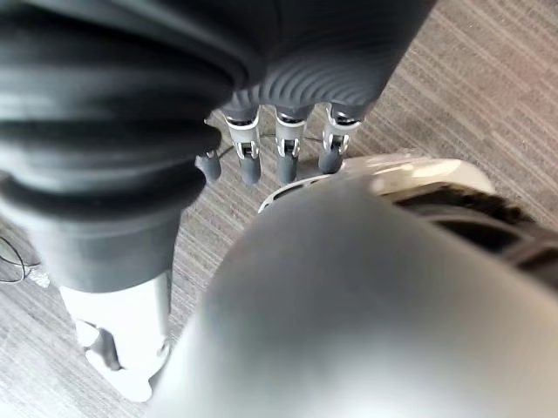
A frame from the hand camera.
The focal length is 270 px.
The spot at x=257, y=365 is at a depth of eighty-nine millimetres.
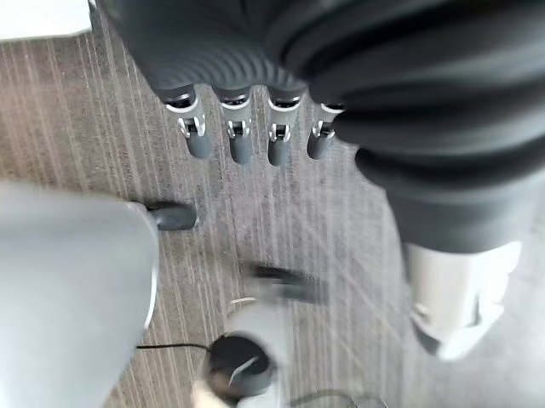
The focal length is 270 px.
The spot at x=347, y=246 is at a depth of seven hundred thirty-five millimetres.
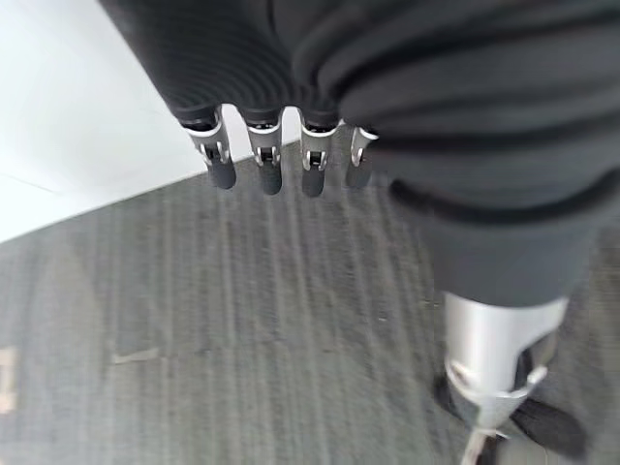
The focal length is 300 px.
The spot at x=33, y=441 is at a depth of six hundred forty-eight millimetres.
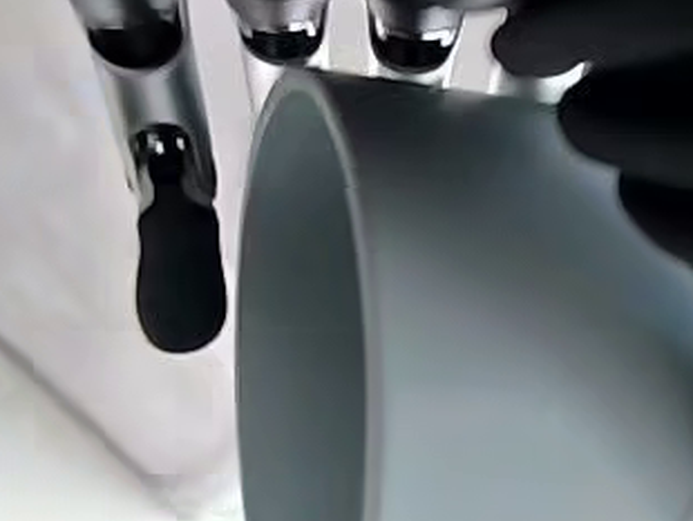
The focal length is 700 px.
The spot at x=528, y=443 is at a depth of seventy-eight millimetres.
